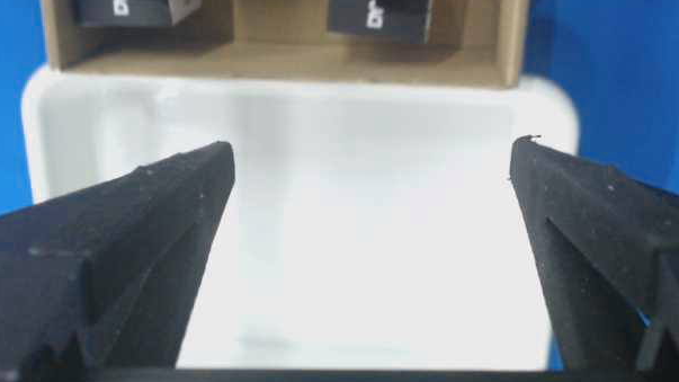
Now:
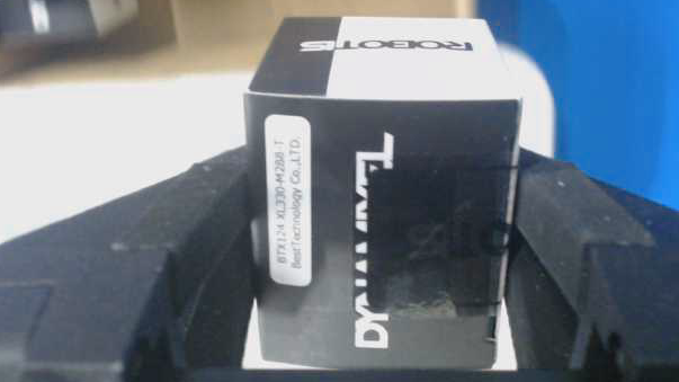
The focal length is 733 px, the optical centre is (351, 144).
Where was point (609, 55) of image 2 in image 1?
[630, 92]
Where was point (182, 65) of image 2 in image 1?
[244, 62]
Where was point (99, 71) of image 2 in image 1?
[166, 59]
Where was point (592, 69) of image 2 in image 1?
[613, 103]
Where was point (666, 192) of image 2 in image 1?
hidden
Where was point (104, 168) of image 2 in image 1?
[146, 148]
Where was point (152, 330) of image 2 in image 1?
on the gripper
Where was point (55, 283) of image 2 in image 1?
on the gripper
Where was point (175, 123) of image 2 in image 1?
[220, 113]
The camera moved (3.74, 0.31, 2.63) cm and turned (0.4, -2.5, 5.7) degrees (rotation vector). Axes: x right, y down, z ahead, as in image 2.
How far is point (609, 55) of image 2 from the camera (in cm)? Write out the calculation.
Same point in image 1: (630, 92)
Lens distortion: small
Without the rotation = (630, 92) rotated by (-0.4, 2.5, -5.7) degrees = (661, 67)
Shift in x = 661 - 609 = 52 px
Pixels from centre = 661 - 351 = 310 px
Depth = (focal length * move right - pixels from centre * move ahead) / shift = (733 * 3.74 - 310 * 2.63) / 52 = (2741.42 - 815.3) / 52 = 1926.12 / 52 = 37.0 cm
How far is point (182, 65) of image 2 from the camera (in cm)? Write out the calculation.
Same point in image 1: (244, 62)
Lens distortion: small
Without the rotation = (244, 62) rotated by (-0.4, 2.5, -5.7) degrees = (269, 77)
Shift in x = 269 - 182 = 87 px
Pixels from centre = 269 - 351 = -82 px
Depth = (focal length * move right - pixels from centre * move ahead) / shift = (733 * 3.74 - (-82) * 2.63) / 87 = (2741.42 - (-215.66)) / 87 = 2957.08 / 87 = 34.0 cm
